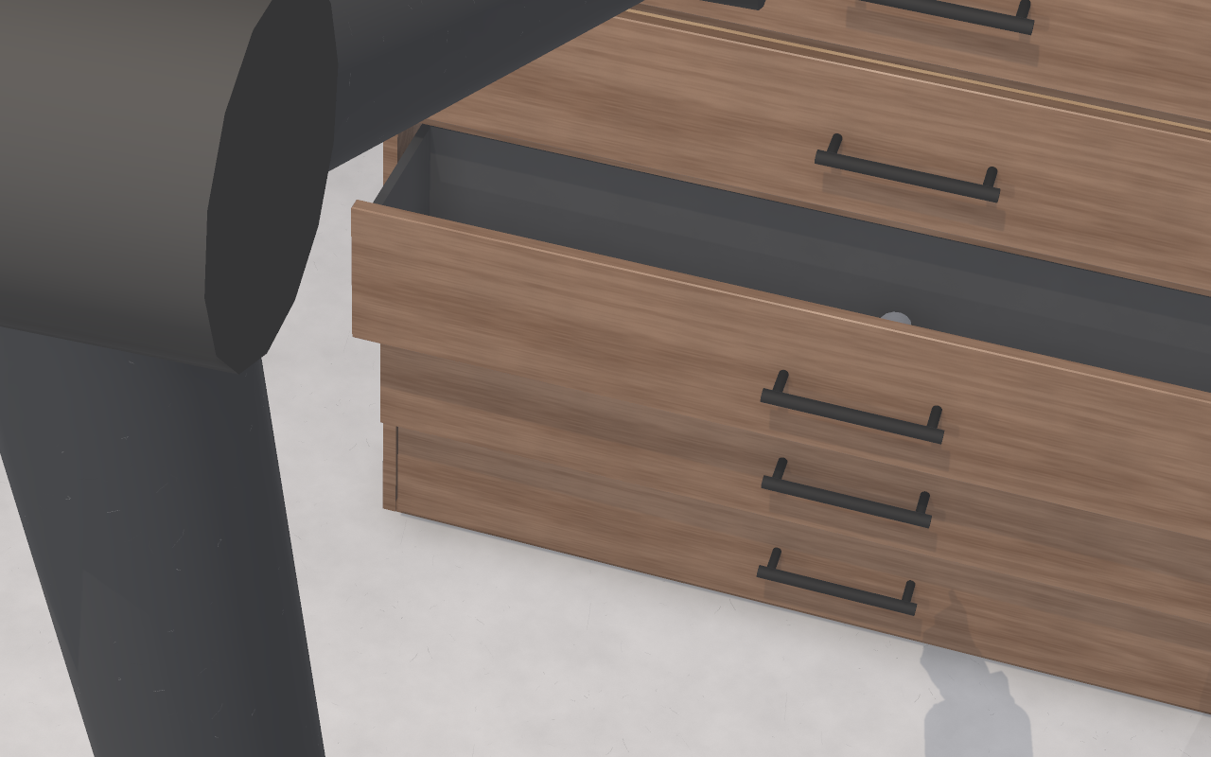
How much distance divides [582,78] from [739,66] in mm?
128

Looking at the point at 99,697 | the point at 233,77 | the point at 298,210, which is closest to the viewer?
the point at 233,77

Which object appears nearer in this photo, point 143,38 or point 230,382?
point 143,38

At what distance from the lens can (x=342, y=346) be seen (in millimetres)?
2470

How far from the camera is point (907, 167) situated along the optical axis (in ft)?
6.184

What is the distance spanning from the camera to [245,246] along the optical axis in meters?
0.346

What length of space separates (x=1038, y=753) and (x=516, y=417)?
0.530m

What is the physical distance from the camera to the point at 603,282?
6.213 feet

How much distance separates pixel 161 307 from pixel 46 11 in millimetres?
42

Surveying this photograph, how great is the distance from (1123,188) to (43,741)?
3.233ft

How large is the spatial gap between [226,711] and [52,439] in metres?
0.086

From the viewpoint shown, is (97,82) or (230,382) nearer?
(97,82)

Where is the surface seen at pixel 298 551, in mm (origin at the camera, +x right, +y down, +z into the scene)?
(-279, 157, 2250)

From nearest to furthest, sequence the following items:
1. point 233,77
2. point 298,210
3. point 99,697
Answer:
point 233,77
point 298,210
point 99,697

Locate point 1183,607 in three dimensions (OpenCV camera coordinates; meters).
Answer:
(0.470, 0.187, 2.018)

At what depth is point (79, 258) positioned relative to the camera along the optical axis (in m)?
0.333

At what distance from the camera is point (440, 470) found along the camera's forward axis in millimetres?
2230

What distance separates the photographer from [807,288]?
2043 mm

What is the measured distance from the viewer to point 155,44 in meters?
0.330

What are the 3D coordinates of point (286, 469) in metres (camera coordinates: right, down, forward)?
(-0.300, 0.086, 2.330)

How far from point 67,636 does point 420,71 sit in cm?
11.8

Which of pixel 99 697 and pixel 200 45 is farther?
pixel 99 697

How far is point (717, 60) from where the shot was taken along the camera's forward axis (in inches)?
73.74
